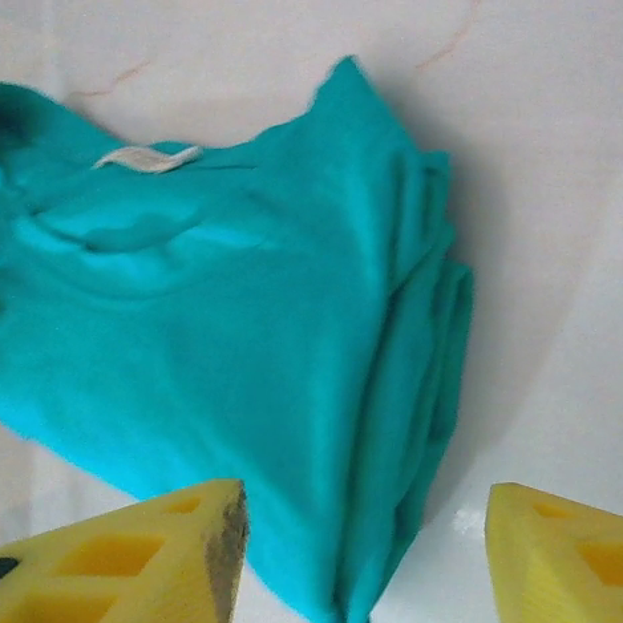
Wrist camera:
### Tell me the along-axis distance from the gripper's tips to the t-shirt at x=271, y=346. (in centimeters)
about 5.5 cm

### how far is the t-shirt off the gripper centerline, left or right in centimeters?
left by 2.6 cm

